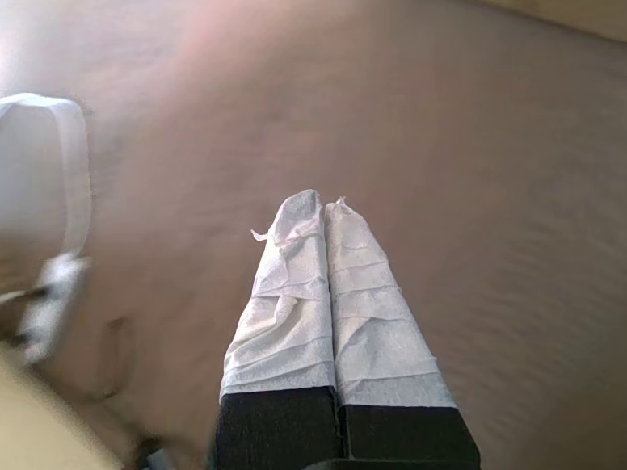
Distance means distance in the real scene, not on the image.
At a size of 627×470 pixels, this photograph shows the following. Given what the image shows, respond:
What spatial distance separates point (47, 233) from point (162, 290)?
0.32 meters

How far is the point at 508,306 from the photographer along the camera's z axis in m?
0.69

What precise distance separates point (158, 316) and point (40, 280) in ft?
1.02

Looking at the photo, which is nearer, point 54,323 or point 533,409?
point 533,409

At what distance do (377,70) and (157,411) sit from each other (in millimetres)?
684

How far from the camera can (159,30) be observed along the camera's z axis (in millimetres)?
915

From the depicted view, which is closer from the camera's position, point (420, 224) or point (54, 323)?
point (420, 224)

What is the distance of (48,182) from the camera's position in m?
1.03

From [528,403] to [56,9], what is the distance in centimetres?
109.2

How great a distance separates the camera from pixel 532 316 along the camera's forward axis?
680mm

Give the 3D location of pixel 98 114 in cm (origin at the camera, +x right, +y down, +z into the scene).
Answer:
(-41.3, -23.3, 97.8)

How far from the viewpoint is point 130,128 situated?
0.94m

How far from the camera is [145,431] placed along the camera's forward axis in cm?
93.6

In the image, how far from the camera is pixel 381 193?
75.6 centimetres

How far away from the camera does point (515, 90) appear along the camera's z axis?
692mm

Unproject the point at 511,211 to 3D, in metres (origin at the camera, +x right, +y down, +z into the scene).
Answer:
(0.250, -0.030, 0.692)

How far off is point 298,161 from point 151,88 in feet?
1.08

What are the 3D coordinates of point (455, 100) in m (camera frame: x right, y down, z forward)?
(0.187, -0.180, 0.720)

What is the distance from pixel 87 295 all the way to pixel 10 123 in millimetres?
430

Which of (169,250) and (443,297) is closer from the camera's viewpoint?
(443,297)

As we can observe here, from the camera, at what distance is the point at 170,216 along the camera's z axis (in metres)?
0.91
